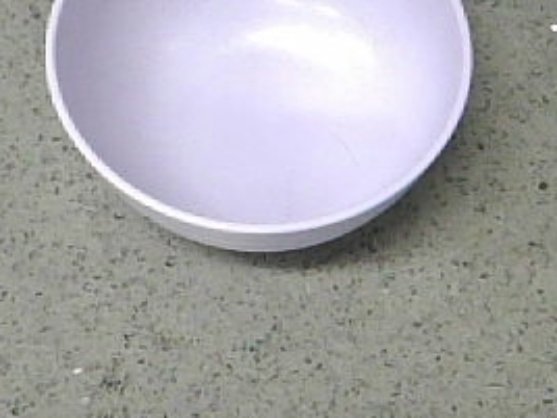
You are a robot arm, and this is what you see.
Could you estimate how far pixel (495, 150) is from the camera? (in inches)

15.0

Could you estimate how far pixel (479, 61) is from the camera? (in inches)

15.7

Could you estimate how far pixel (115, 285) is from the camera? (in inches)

13.8

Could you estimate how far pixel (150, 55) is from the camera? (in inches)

14.5

